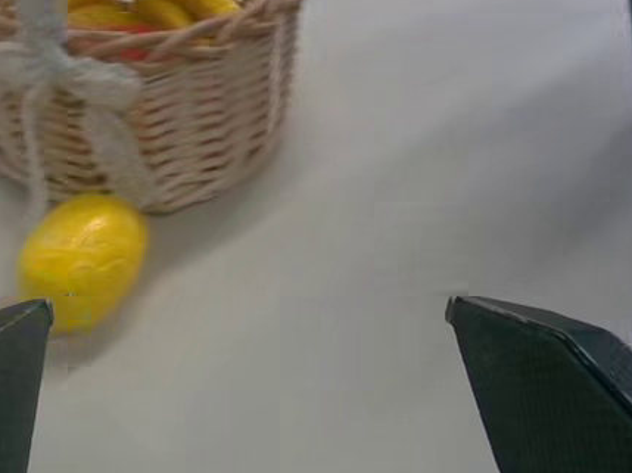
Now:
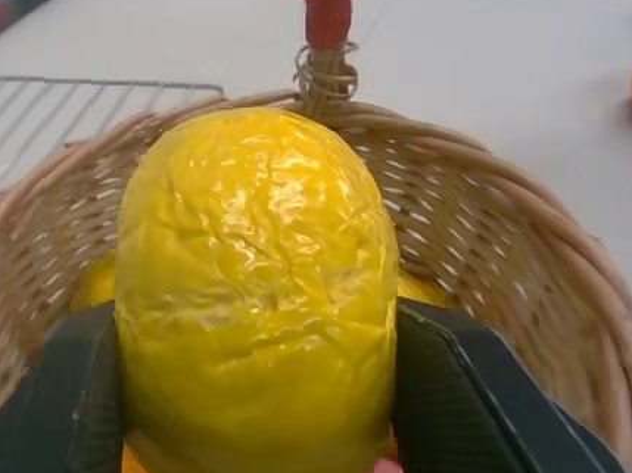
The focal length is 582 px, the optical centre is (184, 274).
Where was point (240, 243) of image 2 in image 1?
out of view
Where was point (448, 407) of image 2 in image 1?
on the gripper
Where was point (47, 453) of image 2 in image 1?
on the gripper
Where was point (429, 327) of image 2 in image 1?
on the gripper
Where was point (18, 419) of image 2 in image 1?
on the gripper
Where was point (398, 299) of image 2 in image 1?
on the gripper
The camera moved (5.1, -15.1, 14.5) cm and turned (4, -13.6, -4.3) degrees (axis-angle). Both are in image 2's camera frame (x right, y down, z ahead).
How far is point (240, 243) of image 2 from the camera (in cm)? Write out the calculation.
Same point in image 1: out of view, so can't triangulate
Depth: about 8.1 cm
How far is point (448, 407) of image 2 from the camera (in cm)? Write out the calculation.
Same point in image 1: it moves with the camera, so can't triangulate
Depth: about 7.2 cm
